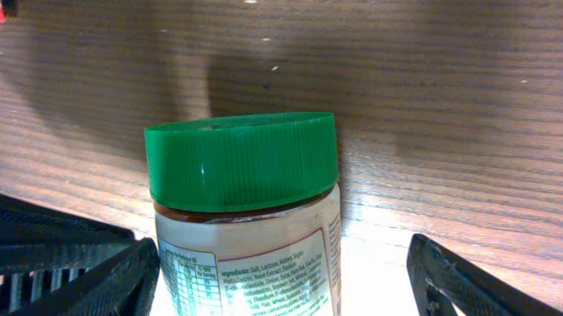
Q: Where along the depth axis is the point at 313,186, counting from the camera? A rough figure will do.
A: About 0.08 m.
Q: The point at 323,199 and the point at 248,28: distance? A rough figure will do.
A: About 0.09 m, straight-line.
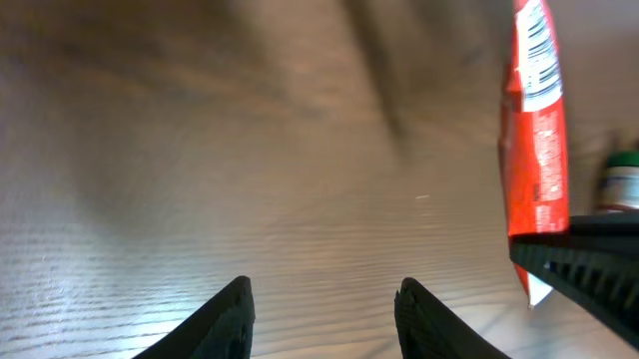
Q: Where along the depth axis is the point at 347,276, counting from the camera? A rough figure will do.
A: About 0.26 m.
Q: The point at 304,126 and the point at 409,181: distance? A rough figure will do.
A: About 0.11 m, straight-line.
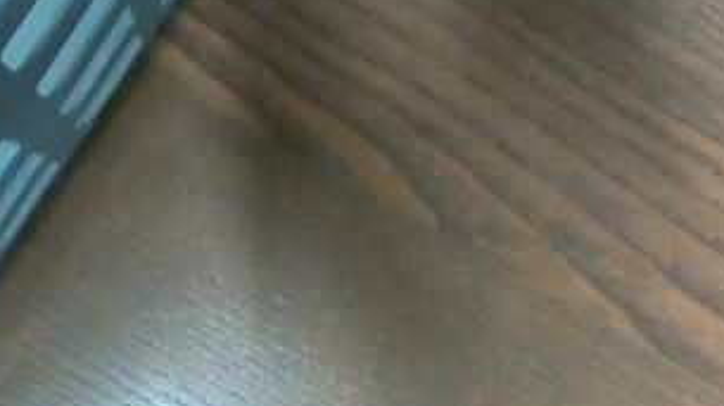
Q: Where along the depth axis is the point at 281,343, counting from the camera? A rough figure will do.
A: About 0.23 m.
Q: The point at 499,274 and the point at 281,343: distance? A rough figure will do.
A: About 0.07 m, straight-line.
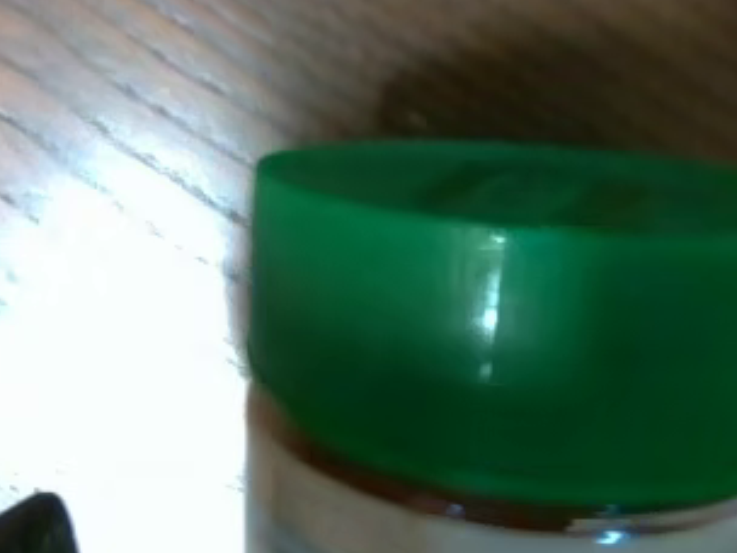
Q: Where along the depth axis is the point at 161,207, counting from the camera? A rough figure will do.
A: About 0.13 m.
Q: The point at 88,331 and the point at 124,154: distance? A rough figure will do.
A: About 0.03 m, straight-line.
